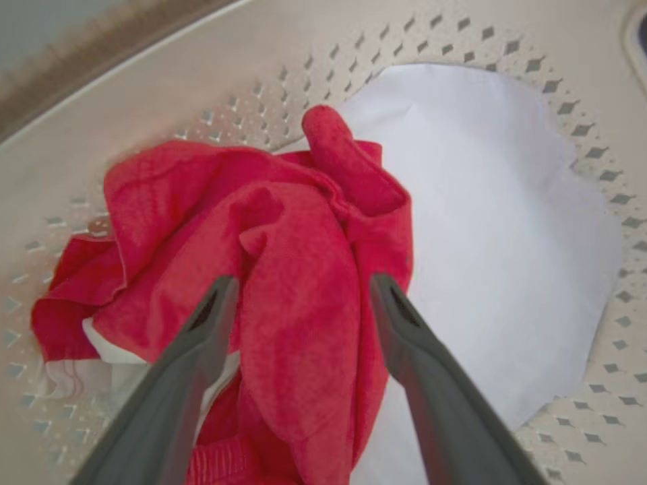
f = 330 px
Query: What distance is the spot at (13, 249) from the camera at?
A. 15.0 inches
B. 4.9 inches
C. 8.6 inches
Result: B
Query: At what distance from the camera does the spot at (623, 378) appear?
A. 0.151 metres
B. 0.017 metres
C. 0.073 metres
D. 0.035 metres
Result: A
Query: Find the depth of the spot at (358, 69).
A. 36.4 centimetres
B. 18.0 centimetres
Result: B
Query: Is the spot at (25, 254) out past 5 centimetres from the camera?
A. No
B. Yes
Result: B
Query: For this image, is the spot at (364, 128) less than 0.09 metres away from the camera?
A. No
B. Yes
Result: A
